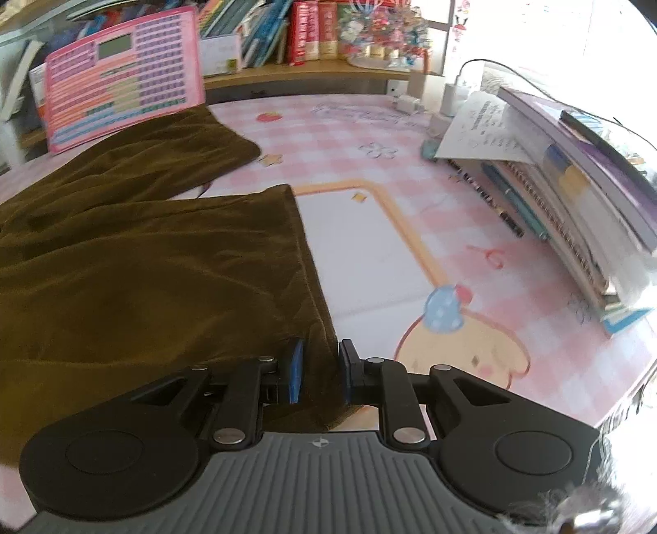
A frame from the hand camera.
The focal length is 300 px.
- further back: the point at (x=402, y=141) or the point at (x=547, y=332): The point at (x=402, y=141)
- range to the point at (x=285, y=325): 6.2 in
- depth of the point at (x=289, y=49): 19.3 in
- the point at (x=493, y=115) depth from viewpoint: 12.0 in
